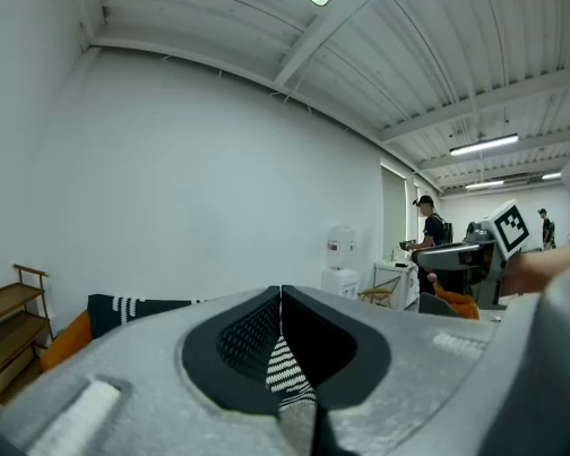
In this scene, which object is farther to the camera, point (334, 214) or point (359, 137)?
point (359, 137)

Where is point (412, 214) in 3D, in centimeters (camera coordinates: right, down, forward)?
(296.0, -23.2, 345.4)

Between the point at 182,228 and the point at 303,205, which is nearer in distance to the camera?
the point at 182,228

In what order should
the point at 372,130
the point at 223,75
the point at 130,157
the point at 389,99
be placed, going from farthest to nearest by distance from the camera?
the point at 372,130 → the point at 389,99 → the point at 223,75 → the point at 130,157

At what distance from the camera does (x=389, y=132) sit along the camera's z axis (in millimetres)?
2192

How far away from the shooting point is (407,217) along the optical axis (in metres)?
3.292

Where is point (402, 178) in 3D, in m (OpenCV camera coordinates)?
(2.523, -0.995, 3.140)

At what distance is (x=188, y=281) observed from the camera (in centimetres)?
122.6

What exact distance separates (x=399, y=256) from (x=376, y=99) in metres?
2.522

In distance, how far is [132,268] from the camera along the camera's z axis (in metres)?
1.006

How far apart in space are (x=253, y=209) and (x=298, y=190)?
0.518 metres

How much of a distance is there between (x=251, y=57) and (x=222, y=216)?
1.596 metres

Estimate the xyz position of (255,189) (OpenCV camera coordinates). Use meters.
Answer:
(-0.268, -0.339, 1.467)

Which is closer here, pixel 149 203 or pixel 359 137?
pixel 149 203

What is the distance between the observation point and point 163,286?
1.126m

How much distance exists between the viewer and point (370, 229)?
2394 mm

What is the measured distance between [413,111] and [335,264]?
2347mm

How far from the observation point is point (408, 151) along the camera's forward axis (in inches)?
113.51

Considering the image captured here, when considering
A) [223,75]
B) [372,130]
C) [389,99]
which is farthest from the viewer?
[372,130]

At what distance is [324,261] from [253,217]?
963 mm

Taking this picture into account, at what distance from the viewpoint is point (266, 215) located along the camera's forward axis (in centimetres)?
153.5

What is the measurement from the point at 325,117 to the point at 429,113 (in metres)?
1.541

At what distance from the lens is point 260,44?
3.347 feet
